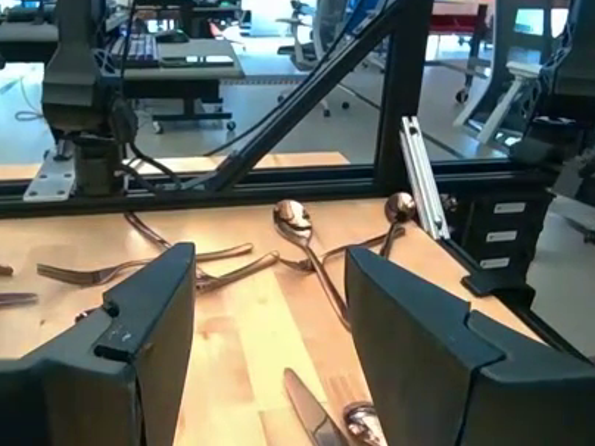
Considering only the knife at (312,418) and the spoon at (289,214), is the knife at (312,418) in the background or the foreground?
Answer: The foreground
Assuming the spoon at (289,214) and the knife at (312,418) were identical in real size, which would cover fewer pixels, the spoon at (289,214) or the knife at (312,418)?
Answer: The spoon
